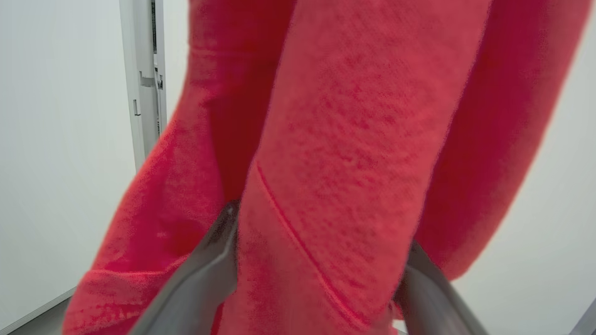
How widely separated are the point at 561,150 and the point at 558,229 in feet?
0.441

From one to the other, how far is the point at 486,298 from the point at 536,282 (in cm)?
9.1

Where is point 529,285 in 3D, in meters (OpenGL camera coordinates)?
(0.427, -0.214, -0.526)

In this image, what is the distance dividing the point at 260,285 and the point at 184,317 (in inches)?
1.01

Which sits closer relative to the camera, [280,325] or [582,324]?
[280,325]

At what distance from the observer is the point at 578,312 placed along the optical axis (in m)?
0.496

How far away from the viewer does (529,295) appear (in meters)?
0.529

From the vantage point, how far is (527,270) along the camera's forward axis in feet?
1.717

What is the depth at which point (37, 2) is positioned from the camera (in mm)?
506

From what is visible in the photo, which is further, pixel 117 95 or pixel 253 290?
pixel 117 95

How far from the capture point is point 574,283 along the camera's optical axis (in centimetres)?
49.2

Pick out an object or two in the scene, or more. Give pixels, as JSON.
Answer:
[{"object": "hanging cloth", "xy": [335, 146]}]

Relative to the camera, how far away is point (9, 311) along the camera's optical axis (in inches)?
21.72

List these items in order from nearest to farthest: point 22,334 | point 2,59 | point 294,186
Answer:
point 294,186, point 2,59, point 22,334

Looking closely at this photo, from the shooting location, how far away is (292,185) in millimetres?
76

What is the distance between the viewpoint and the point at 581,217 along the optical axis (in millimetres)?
472

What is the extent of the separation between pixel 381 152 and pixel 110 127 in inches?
29.03

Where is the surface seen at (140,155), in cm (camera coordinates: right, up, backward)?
(-38.0, 2.9, -74.8)
